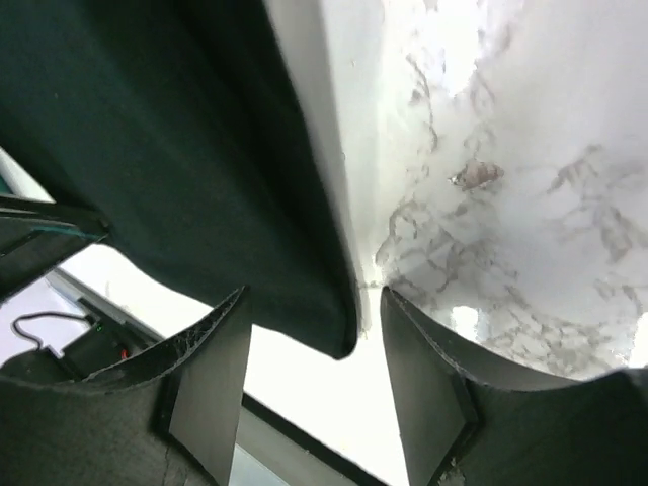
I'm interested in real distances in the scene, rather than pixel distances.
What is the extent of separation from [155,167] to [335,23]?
118 mm

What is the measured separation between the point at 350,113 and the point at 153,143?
0.100 metres

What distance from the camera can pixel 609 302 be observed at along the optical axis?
0.323ft

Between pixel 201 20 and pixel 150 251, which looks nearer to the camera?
pixel 201 20

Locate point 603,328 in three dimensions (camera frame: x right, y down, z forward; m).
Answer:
(0.074, 0.022, 0.103)

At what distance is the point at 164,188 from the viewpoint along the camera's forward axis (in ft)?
0.627

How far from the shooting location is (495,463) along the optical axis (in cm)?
6.0

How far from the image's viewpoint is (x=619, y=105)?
0.249ft

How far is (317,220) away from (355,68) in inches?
2.28

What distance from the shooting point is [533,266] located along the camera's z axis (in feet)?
0.349

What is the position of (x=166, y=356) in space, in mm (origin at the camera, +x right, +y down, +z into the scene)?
(-34, 25, 86)

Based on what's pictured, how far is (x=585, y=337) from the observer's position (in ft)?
0.355

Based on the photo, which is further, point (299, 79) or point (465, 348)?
point (299, 79)

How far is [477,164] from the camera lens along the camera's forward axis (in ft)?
0.329

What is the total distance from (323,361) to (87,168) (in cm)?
17.8

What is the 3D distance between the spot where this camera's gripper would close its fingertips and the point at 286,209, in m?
0.037

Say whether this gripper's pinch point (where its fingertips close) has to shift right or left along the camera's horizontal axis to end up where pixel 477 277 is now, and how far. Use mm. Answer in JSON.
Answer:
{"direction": "right", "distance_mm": 49}

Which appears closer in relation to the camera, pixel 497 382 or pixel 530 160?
pixel 497 382

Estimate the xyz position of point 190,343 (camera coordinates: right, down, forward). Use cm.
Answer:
(-3.1, 2.4, 9.4)

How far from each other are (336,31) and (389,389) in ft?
0.506

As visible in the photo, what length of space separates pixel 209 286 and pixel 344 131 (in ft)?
0.461

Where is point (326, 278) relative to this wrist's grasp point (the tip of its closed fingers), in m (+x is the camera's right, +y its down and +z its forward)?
(0.004, -0.007, 0.010)

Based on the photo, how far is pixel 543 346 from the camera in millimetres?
119

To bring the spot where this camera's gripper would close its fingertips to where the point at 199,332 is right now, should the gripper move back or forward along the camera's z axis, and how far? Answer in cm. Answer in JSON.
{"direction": "back", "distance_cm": 4.7}

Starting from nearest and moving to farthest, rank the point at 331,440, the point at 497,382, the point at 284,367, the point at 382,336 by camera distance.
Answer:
the point at 497,382
the point at 382,336
the point at 284,367
the point at 331,440

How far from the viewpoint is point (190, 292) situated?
0.250 metres

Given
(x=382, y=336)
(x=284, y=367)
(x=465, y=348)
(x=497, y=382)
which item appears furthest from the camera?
(x=284, y=367)
